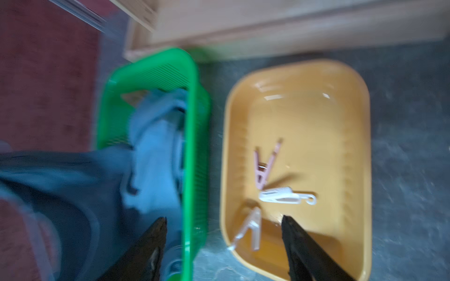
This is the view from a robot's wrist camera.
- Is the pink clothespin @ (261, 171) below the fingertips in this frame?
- no
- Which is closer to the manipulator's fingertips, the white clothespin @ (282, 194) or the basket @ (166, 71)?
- the white clothespin
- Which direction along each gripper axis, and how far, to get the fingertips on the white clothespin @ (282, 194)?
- 8.9 centimetres to the right, 9.1 centimetres down, 11.5 centimetres forward
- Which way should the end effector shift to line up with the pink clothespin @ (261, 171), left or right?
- right
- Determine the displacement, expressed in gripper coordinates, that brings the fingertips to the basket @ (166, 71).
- 11.0 centimetres to the left, 5.8 centimetres up, 26.1 centimetres forward
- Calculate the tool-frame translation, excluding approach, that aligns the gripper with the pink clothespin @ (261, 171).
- 6.2 centimetres to the right, 7.2 centimetres down
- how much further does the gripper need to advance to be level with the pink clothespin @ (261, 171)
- 14.4 centimetres
